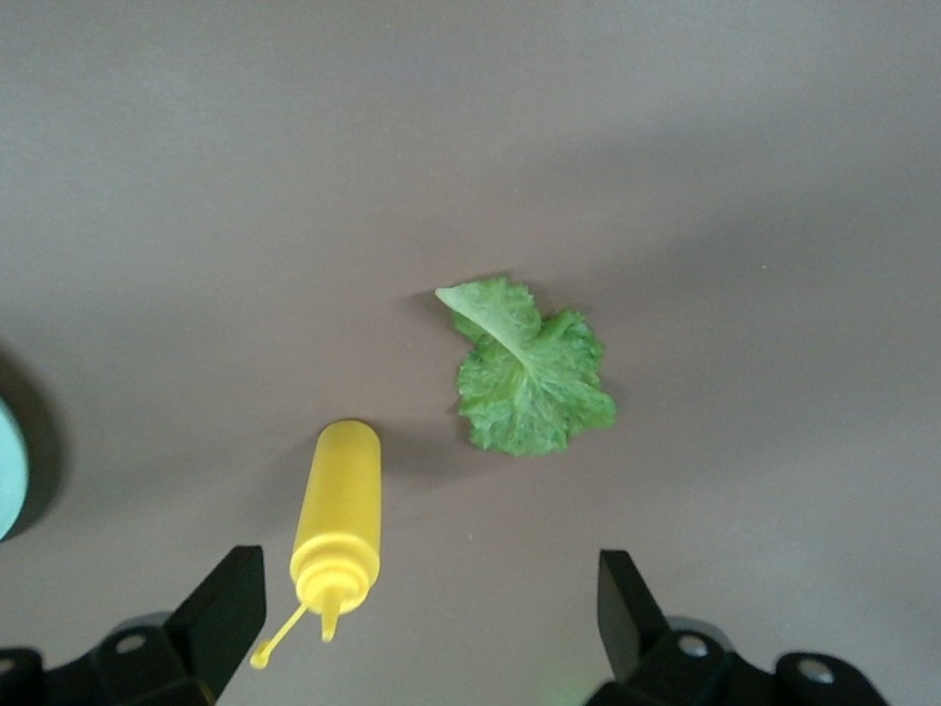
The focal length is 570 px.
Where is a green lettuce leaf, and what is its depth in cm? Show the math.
Pixel: (531, 393)
Opposite edges: (458, 377), (602, 349)
Size in pixels = √((602 − 458)² + (377 − 349)²) = 147 px
Real size ≈ 11.0 cm
Depth = focal length × real size / size in pixels = 570 × 11.0 / 147 = 42.7 cm
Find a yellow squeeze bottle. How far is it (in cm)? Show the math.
Pixel: (334, 559)
Opposite edges: (296, 541), (378, 566)
Size in pixels = √((378 − 296)² + (566 − 541)²) = 86 px
Real size ≈ 4.7 cm
Depth = focal length × real size / size in pixels = 570 × 4.7 / 86 = 31.2 cm
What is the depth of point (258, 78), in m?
0.335
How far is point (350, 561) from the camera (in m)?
0.298
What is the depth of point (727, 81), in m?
0.370
